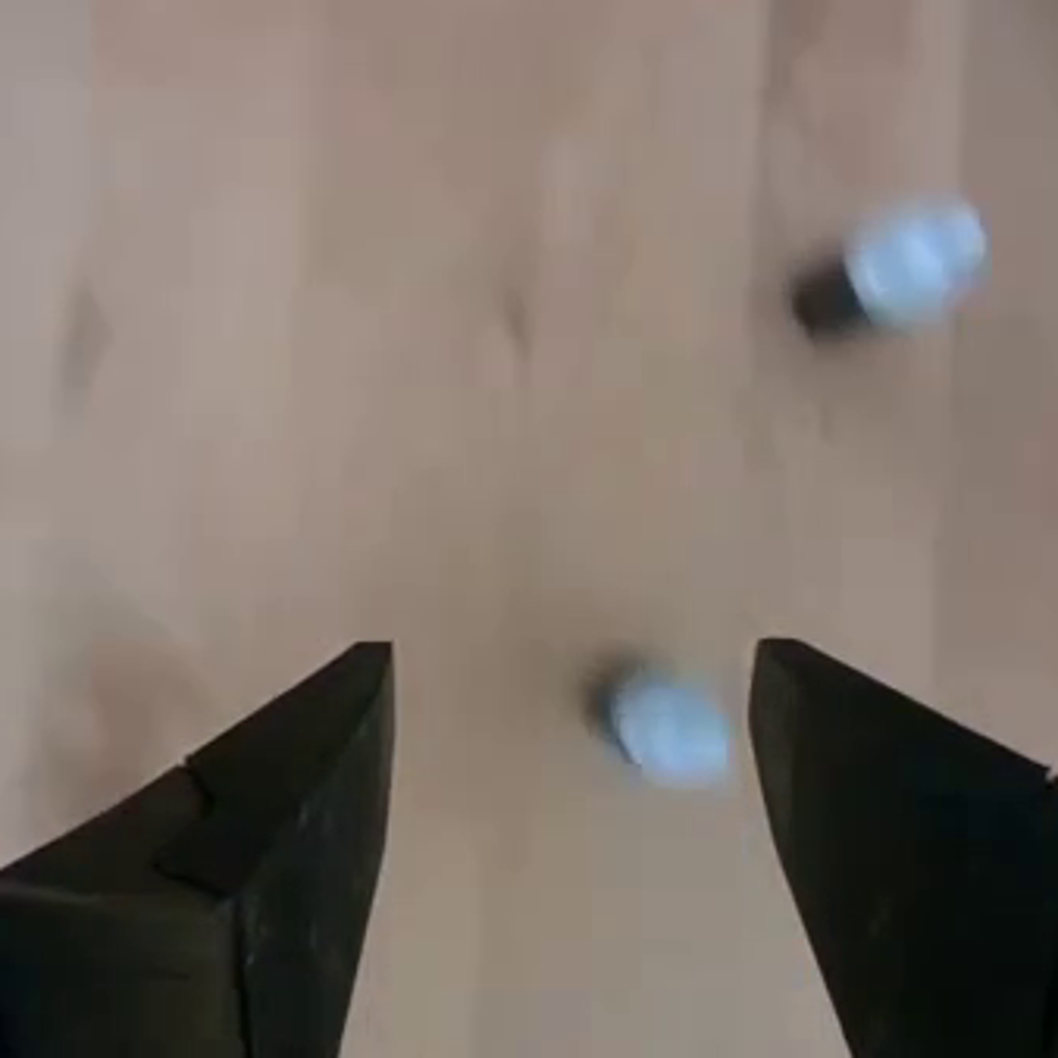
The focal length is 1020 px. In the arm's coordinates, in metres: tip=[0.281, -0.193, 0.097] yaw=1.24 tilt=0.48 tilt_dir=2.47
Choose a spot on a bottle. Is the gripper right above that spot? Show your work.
Bottle: at (668, 724)
Spot straight below the gripper: (419, 653)
Gap right in the image ≈ 0.039 m
Gap up in the image ≈ -0.012 m
Image right, in the arm's axes = (cos(yaw), sin(yaw)) = (cos(1.24), sin(1.24)) = (0.325, 0.946)
Image up, in the arm's axes = (-sin(yaw), cos(yaw)) = (-0.946, 0.325)
Move = gap right × image right + gap up × image up = 0.039 × (0.325, 0.946) + (-0.012) × (-0.946, 0.325) = (0.024, 0.033) m
New position = tip + move = (0.281, -0.193) + (0.024, 0.033) = (0.305, -0.160) m
Length of the move = √(0.024² + 0.033²) = 0.041 m
Lined up (within 0.02 m)? 0.041 ≥ 0.02, so no
